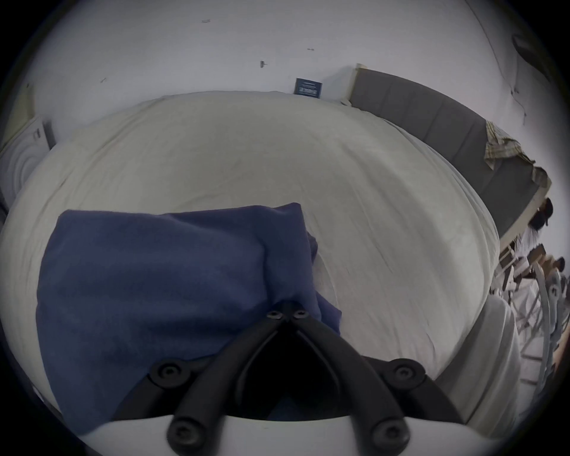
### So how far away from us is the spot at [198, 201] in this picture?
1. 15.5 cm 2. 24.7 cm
1.

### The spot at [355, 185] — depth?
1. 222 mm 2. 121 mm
1.

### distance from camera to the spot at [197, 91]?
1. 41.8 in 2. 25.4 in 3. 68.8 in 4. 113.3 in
2.

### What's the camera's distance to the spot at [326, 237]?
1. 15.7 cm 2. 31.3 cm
1.

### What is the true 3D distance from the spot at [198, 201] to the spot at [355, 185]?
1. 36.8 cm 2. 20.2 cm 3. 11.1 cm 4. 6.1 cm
2.

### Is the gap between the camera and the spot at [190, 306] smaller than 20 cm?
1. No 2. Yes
2.

